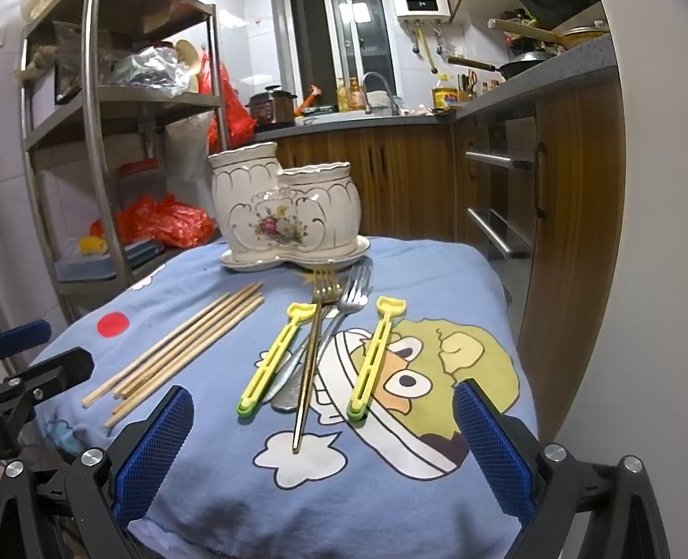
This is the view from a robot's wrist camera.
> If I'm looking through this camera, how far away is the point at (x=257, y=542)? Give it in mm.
Approximately 100 mm.
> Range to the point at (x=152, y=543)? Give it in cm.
Approximately 9.5 cm.
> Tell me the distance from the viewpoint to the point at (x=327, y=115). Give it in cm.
Approximately 204.3 cm.
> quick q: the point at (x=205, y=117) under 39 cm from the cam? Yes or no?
No.
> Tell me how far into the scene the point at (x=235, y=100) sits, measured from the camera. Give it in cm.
Approximately 138.5 cm.
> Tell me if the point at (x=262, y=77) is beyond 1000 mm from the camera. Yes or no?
Yes.
